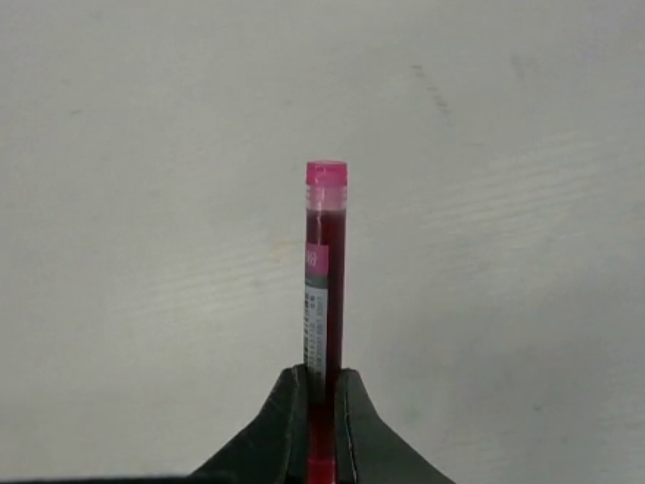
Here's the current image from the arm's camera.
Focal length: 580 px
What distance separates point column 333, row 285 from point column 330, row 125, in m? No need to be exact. 0.17 meters
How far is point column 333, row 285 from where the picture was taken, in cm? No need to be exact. 13 centimeters
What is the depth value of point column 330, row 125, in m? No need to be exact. 0.28 meters
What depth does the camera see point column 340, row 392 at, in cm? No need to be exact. 12 centimeters
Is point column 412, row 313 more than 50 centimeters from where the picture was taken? No
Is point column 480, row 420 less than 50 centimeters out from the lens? Yes
